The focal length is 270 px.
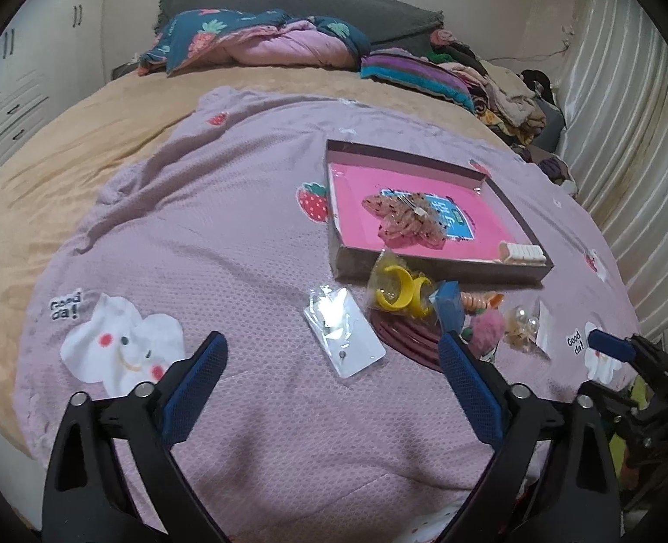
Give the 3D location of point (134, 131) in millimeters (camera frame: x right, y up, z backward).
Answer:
(-440, 304, -405)

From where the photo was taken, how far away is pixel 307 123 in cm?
45.2

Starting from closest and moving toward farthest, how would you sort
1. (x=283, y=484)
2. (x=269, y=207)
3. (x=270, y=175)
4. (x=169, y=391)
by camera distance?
(x=169, y=391)
(x=283, y=484)
(x=269, y=207)
(x=270, y=175)

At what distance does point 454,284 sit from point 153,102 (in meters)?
0.88

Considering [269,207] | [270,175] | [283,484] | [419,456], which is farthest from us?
[270,175]

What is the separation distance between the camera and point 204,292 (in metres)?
0.21

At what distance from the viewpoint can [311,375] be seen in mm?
187

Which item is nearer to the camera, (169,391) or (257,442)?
(169,391)

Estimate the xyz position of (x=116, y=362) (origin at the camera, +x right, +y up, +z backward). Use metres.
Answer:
(-0.178, -0.077, -0.155)

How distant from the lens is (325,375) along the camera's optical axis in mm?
189

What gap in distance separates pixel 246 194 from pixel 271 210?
0.135 feet

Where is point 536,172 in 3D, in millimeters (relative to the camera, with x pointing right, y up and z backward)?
(659, 312, -639)

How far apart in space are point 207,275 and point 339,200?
0.18m

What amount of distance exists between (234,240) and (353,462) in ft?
0.73

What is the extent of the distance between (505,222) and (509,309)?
0.608 ft

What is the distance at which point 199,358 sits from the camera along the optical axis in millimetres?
88

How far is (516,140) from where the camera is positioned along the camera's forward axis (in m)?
1.43

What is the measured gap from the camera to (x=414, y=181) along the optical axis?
39.6cm

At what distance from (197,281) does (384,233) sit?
0.19m

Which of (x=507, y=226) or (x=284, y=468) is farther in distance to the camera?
(x=507, y=226)

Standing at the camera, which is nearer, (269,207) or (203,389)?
(203,389)

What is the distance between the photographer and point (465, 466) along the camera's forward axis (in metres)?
0.15

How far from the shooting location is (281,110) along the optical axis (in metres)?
0.48
